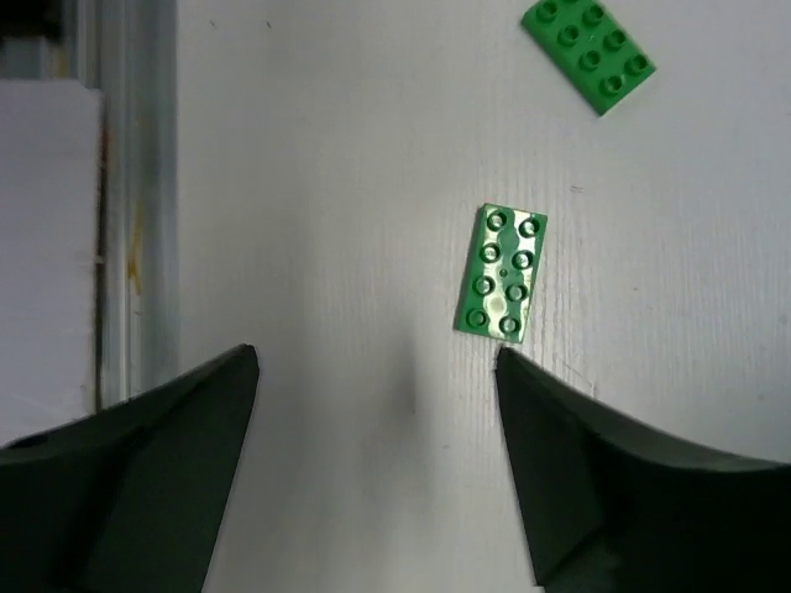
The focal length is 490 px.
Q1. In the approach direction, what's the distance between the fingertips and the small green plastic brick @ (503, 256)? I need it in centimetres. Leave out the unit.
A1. 8.5

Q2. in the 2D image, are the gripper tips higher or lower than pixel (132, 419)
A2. higher

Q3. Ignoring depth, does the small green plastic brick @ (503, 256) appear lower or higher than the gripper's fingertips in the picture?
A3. higher

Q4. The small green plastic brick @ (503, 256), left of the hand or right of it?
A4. right

